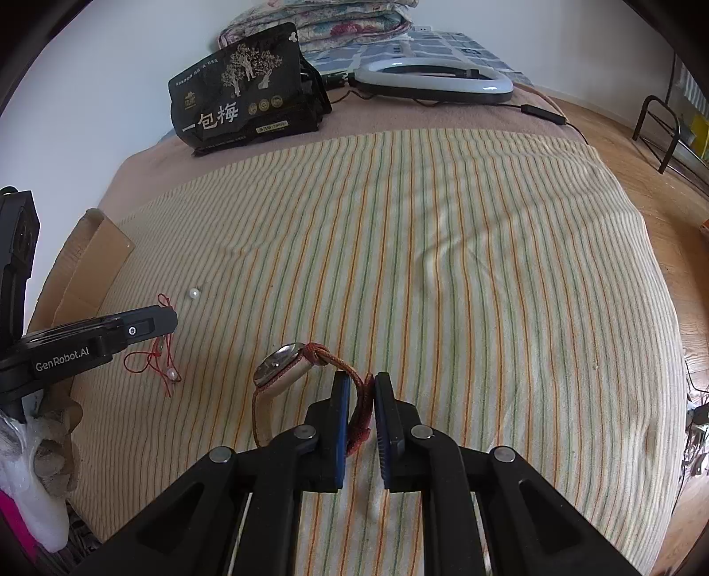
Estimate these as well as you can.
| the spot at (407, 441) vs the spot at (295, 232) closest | The spot at (407, 441). |
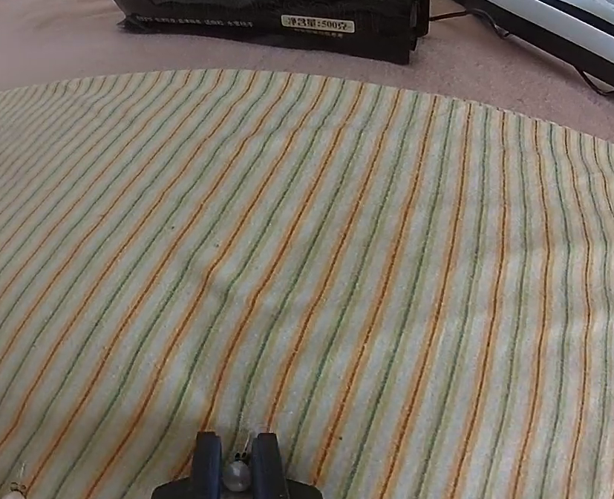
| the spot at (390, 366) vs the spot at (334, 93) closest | The spot at (390, 366). |
